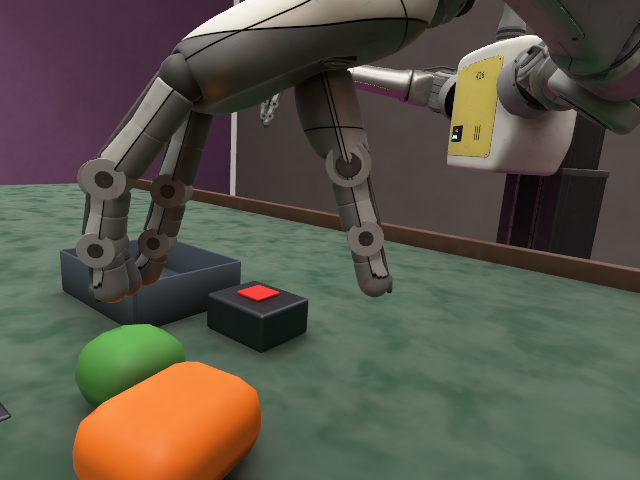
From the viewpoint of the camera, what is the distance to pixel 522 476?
227mm

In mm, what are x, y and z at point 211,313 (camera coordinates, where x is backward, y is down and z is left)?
(-370, 65, 96)

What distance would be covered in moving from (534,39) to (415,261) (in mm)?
543

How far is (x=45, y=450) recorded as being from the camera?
0.222m

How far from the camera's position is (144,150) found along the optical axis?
16.1 cm

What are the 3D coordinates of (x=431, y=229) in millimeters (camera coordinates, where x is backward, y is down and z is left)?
(-4406, -111, -1175)

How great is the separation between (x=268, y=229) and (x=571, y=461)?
665 mm

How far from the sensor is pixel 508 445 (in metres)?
0.250

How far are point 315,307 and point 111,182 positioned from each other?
0.309m

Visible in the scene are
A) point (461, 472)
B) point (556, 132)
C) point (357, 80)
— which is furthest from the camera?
point (357, 80)

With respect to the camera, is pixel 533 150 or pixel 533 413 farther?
pixel 533 150

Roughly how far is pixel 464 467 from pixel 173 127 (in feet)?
0.747

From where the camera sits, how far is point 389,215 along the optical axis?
15.384 feet

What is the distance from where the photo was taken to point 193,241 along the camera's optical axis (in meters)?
0.699

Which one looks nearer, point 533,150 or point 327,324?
point 327,324

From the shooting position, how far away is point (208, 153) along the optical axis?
18.828ft

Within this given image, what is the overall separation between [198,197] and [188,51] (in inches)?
41.11

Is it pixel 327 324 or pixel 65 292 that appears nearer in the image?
pixel 327 324

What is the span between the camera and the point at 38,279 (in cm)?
47.4

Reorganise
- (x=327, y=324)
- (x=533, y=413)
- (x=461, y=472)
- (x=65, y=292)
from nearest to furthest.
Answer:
(x=461, y=472) < (x=533, y=413) < (x=327, y=324) < (x=65, y=292)

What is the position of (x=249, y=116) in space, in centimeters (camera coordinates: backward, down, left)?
(-582.8, -172.1, 98.3)

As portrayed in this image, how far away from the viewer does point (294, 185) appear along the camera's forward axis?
548.8cm

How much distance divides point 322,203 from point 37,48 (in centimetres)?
329.7
